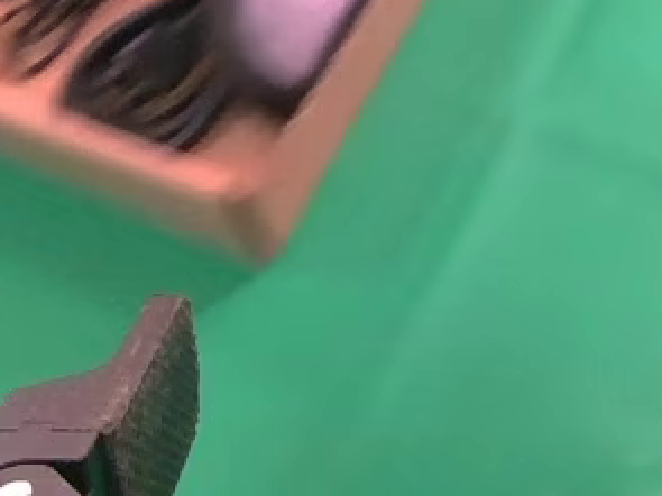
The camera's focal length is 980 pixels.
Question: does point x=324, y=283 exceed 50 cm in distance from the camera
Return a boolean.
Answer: false

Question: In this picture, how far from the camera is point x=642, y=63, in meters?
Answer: about 0.359 m

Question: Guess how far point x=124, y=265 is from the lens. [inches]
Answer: about 14.6 in

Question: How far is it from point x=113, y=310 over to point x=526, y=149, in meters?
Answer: about 0.161 m

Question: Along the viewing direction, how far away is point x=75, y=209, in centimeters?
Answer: about 38.7 cm

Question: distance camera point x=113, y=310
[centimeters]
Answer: about 36.5 cm

